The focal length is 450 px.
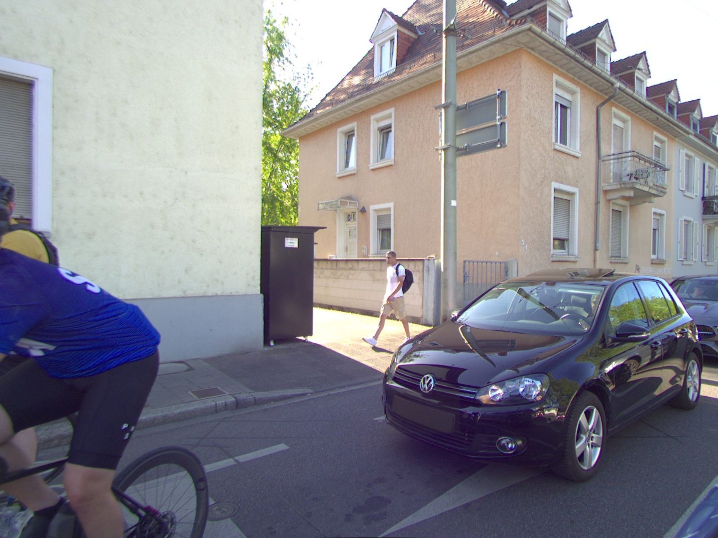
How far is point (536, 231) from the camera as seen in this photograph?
492 inches

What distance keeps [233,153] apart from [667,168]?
65.4 ft

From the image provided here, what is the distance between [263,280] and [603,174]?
12865 mm

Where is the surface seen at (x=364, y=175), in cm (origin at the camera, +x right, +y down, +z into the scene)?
(20, -350, 1719)

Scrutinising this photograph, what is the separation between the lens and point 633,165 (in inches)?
655

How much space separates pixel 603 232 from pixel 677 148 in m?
8.70

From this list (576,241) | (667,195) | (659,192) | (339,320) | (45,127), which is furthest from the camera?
(667,195)

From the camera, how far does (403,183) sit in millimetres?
15491

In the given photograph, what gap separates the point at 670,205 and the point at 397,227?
1309 centimetres

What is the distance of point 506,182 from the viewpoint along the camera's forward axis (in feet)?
40.3

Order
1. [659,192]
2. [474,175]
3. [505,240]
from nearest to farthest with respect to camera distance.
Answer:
1. [505,240]
2. [474,175]
3. [659,192]

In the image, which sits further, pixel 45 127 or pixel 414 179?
pixel 414 179

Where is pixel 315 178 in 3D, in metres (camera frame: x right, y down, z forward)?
(-1.96, -3.92, 20.00)

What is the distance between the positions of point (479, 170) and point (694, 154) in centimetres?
1615

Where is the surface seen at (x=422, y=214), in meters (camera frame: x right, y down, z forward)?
(2.12, -1.74, 14.81)

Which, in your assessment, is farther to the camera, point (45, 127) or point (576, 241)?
point (576, 241)

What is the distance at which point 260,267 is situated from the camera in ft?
23.8

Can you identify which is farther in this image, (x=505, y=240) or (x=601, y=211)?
(x=601, y=211)

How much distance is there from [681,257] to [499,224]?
13.6m

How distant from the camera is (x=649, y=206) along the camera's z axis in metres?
17.7

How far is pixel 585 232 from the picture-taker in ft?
47.0

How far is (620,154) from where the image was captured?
579 inches

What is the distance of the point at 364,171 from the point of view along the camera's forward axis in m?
17.2
